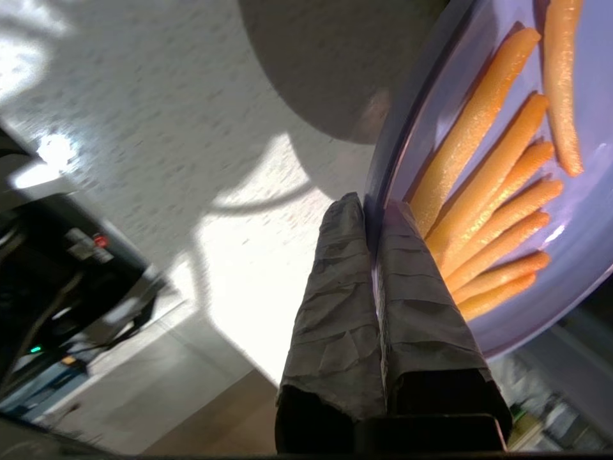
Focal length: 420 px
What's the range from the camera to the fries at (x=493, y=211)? approx. 176mm
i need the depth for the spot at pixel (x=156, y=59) approx. 156mm
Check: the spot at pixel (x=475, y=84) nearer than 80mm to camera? no
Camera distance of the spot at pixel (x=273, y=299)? approx. 280mm
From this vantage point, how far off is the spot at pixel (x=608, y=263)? approx. 211mm
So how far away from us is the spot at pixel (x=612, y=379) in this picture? approx. 235mm
